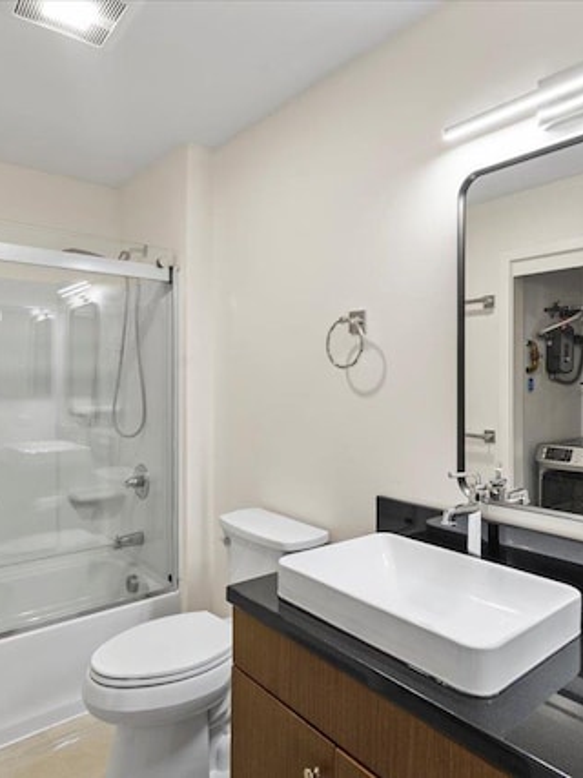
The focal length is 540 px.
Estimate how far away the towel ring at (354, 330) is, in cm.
187.0
